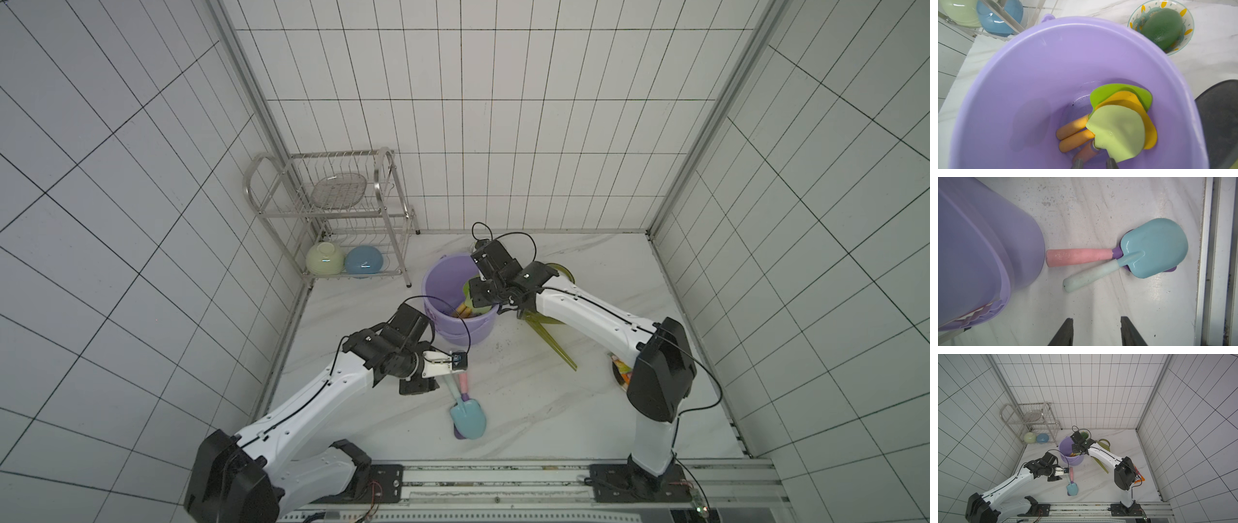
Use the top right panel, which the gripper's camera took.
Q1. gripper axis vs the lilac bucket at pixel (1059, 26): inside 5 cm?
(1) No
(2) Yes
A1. (1) No

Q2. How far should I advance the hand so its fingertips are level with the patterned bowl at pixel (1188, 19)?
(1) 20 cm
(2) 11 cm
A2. (1) 20 cm

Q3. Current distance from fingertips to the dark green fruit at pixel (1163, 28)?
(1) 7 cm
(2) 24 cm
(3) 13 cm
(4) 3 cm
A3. (2) 24 cm

